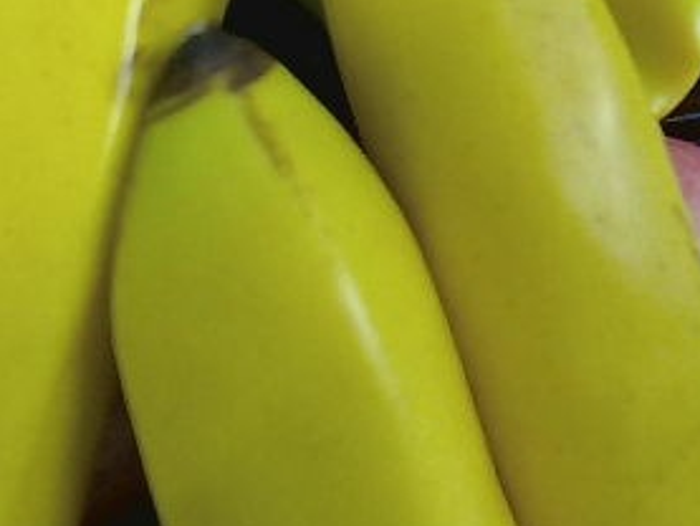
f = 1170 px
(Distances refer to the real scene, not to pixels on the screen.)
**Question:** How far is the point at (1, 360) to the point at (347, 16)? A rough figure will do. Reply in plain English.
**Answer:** Measured in 3D, the distance from the point at (1, 360) to the point at (347, 16) is 0.06 m.

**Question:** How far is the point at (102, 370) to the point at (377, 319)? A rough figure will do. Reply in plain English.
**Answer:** Measured in 3D, the distance from the point at (102, 370) to the point at (377, 319) is 0.04 m.

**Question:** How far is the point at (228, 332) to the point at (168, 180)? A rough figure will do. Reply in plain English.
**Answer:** Measured in 3D, the distance from the point at (228, 332) to the point at (168, 180) is 0.02 m.

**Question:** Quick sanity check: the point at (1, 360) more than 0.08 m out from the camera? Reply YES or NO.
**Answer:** YES

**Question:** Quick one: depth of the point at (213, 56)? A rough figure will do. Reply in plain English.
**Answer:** Seen from the camera, the point at (213, 56) lies at a depth of 0.13 m.

